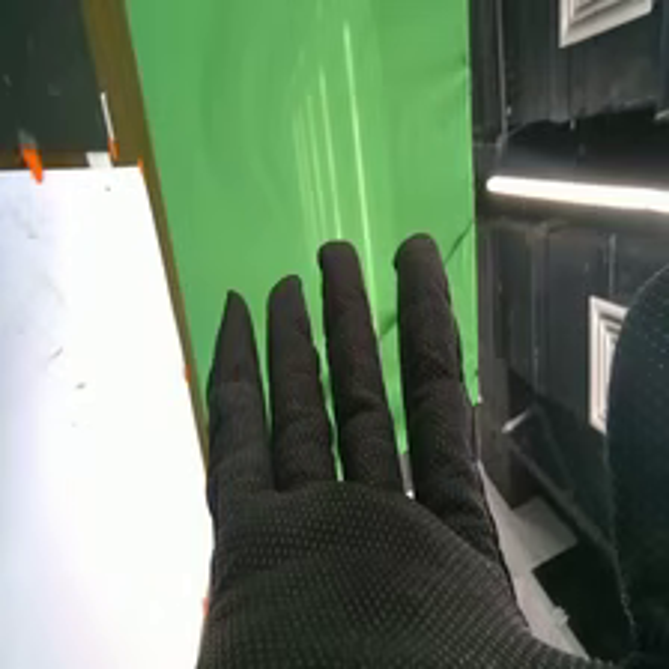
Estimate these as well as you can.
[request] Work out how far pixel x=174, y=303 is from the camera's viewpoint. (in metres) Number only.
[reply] 0.433
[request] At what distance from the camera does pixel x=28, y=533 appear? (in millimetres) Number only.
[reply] 174
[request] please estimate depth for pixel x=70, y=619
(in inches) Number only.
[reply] 7.6
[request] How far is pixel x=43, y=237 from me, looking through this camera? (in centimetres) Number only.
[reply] 21.4
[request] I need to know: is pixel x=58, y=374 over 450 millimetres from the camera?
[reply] nope
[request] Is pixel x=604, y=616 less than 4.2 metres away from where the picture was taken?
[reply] yep
